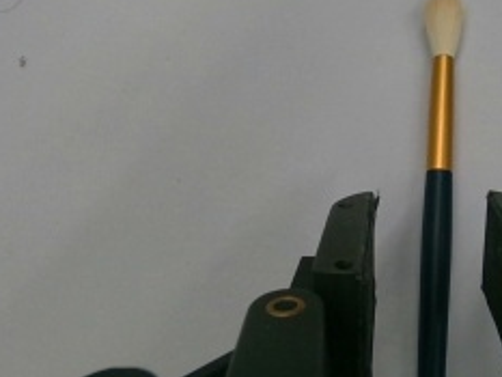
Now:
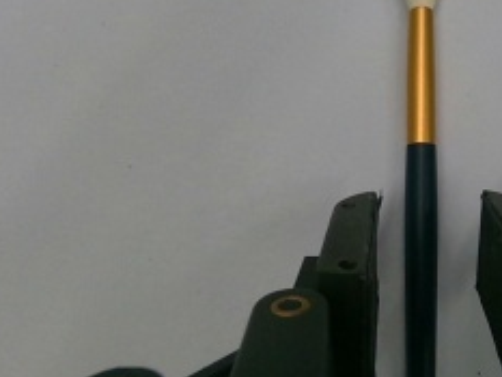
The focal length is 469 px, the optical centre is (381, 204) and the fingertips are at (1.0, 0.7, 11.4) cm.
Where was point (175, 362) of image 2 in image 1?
[173, 363]
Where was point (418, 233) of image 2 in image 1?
[434, 252]
